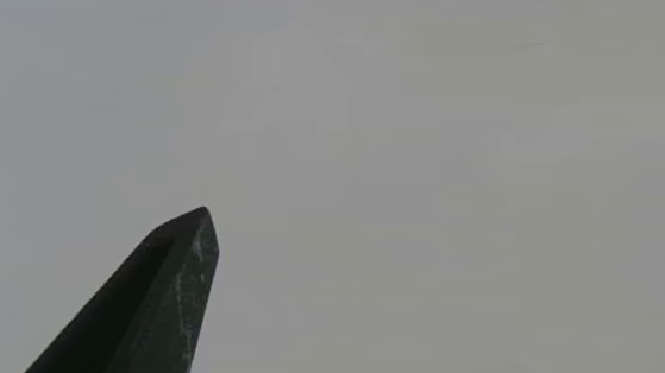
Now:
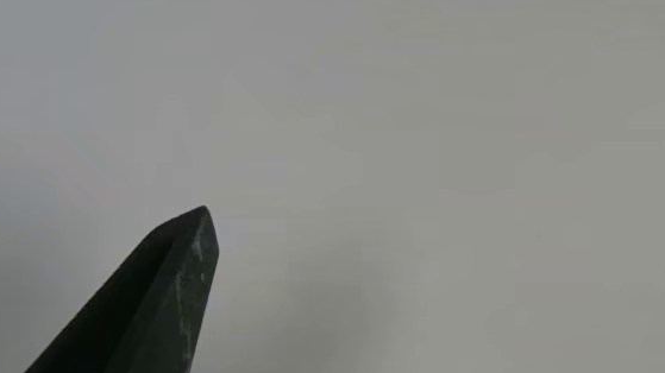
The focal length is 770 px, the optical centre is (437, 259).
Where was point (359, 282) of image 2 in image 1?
[400, 153]
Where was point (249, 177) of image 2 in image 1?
[295, 91]
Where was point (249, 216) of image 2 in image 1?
[294, 117]
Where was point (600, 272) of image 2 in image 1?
[642, 130]
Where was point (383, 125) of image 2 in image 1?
[420, 49]
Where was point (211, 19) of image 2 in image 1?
[267, 0]
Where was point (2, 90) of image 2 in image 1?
[82, 56]
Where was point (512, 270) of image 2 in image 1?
[552, 134]
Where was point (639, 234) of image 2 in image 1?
out of view
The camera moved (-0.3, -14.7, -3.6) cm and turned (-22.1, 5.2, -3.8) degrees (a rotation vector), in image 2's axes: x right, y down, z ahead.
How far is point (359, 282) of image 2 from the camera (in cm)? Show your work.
In image 1: (400, 153)
Lens distortion: small
Corrected for the turn = (400, 153) rotated by (22.1, -5.2, 3.8) degrees = (337, -192)
Shift in y = -192 - 282 = -474 px
Pixels from centre = -192 - 259 = -451 px
Depth = (focal length * move down - pixels from centre * move ahead) / shift = (770 * (-14.7) - (-451) * (-3.6)) / (-474) = (-11319 - 1623.6) / (-474) = -12942.6 / (-474) = 27.3 cm
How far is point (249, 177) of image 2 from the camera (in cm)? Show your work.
In image 1: (295, 91)
Lens distortion: small
Corrected for the turn = (295, 91) rotated by (22.1, -5.2, 3.8) degrees = (211, -292)
Shift in y = -292 - 177 = -469 px
Pixels from centre = -292 - 259 = -551 px
Depth = (focal length * move down - pixels from centre * move ahead) / shift = (770 * (-14.7) - (-551) * (-3.6)) / (-469) = (-11319 - 1983.6) / (-469) = -13302.6 / (-469) = 28.4 cm
